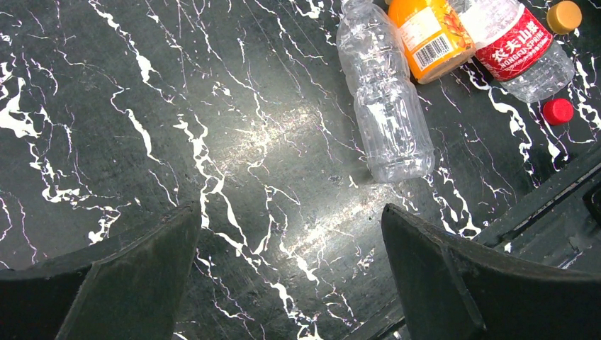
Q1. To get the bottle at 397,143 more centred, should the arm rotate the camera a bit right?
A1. yes

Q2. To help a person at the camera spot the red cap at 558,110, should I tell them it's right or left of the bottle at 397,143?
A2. right

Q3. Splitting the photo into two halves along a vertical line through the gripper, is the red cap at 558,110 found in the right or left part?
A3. right

